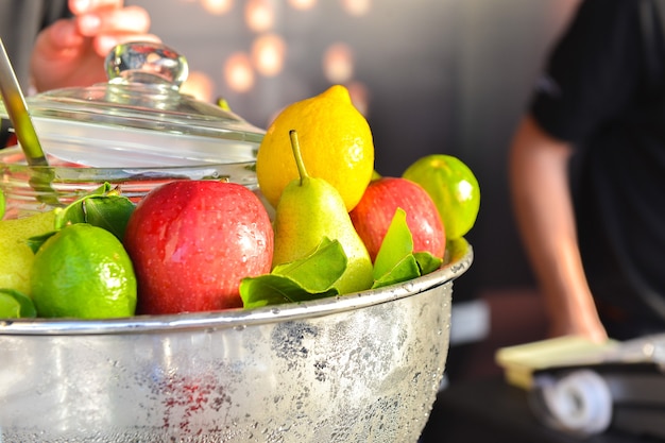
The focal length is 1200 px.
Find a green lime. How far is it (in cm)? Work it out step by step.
Pixel: (83, 275)
Edge pixels: (33, 266), (135, 285)
Apparent size = sqrt((135 - 33)**2 + (285 - 266)**2) = 104 px
Real size ~ 5.2 cm
Distance = focal length * real size / apparent size = 1200 * 5.2 / 104 = 60.0 cm
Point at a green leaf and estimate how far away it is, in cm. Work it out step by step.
Pixel: (297, 278)
Edge pixels: (242, 301), (346, 258)
Apparent size = sqrt((346 - 242)**2 + (301 - 258)**2) = 113 px
Real size ~ 5.7 cm
Distance = focal length * real size / apparent size = 1200 * 5.7 / 113 = 60.5 cm
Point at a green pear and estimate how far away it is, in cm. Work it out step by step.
Pixel: (318, 222)
Edge pixels: (290, 133), (360, 290)
Apparent size = sqrt((360 - 290)**2 + (290 - 133)**2) = 172 px
Real size ~ 10.0 cm
Distance = focal length * real size / apparent size = 1200 * 10.0 / 172 = 69.8 cm
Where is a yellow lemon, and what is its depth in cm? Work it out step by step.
Pixel: (320, 147)
Edge pixels: (256, 164), (371, 132)
Apparent size = sqrt((371 - 256)**2 + (164 - 132)**2) = 119 px
Real size ~ 7.4 cm
Distance = focal length * real size / apparent size = 1200 * 7.4 / 119 = 74.6 cm
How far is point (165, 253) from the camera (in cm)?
62.1
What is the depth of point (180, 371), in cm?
56.3
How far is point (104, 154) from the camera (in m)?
0.727
